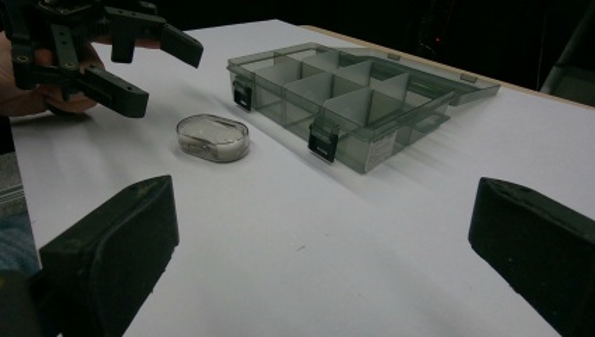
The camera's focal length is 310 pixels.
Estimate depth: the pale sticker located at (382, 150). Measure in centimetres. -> 23.7 cm
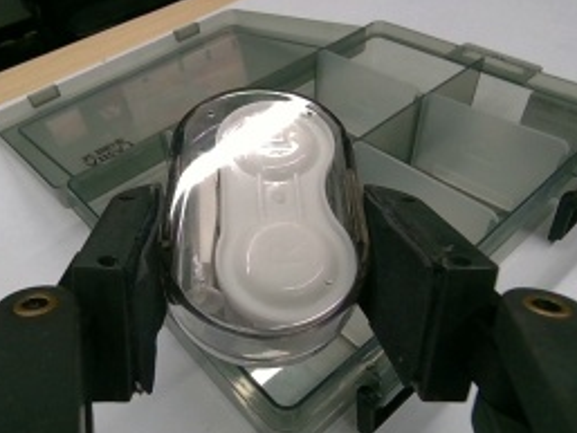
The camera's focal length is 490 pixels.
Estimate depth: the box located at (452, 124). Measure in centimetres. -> 22.0 cm
